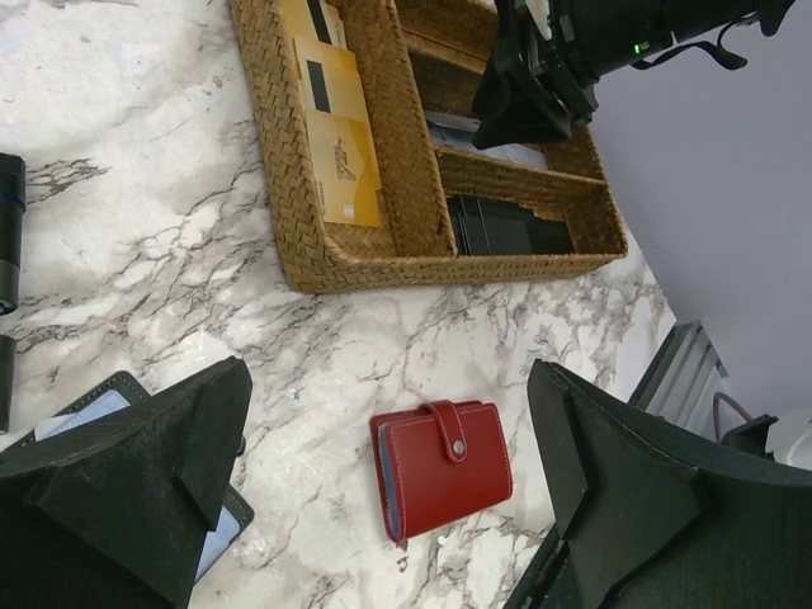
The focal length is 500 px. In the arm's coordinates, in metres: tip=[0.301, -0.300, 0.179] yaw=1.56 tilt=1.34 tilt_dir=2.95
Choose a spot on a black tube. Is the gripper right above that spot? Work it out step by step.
Black tube: at (6, 343)
Going straight down, the gripper lands at: (216, 439)
Offset right in the image: about -0.099 m
Offset up in the image: about 0.028 m
Image right, in the arm's axes = (cos(yaw), sin(yaw)) = (cos(1.56), sin(1.56)) = (0.011, 1.000)
Image up, in the arm's axes = (-sin(yaw), cos(yaw)) = (-1.000, 0.011)
Move = offset right * image right + offset up * image up = -0.099 * (0.011, 1.000) + 0.028 * (-1.000, 0.011) = (-0.029, -0.099) m
Goal = tip + move = (0.301, -0.300) + (-0.029, -0.099) = (0.272, -0.399) m
Distance to move = sqrt((-0.029)^2 + (-0.099)^2) = 0.103 m
Lined up (within 0.02 m)? 0.103 >= 0.02, so no
